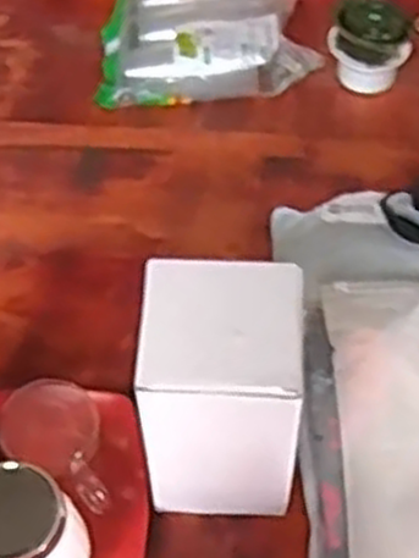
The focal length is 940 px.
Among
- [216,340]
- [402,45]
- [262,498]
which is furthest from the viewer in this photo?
[402,45]

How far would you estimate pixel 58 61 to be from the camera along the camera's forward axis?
3.691 ft

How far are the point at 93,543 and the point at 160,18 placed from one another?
2.031 feet

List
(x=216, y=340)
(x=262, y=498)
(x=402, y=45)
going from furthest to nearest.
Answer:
1. (x=402, y=45)
2. (x=262, y=498)
3. (x=216, y=340)

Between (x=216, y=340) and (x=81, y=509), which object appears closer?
(x=216, y=340)

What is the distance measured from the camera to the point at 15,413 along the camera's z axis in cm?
74.1

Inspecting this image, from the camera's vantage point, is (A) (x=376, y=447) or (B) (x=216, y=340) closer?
(B) (x=216, y=340)

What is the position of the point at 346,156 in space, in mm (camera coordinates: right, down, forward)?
(143, -127, 989)

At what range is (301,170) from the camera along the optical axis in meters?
0.967

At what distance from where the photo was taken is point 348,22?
1008 mm

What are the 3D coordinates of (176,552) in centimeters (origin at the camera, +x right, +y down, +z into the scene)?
(-2.6, 21.5, 73.1)

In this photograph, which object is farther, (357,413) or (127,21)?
(127,21)

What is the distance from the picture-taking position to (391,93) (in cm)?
106.2

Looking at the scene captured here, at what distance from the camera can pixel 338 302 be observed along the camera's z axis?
2.691 feet

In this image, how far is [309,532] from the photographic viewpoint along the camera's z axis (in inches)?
28.78

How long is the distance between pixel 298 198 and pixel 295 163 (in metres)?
0.052

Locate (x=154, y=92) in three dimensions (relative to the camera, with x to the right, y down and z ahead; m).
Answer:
(-0.060, -0.202, 1.031)

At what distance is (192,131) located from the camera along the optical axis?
3.333 feet

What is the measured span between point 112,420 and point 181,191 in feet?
0.940

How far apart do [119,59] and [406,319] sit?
46.8 centimetres

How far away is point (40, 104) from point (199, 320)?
21.37 inches

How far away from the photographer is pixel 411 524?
0.696 meters

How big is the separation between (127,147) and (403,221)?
0.980 feet
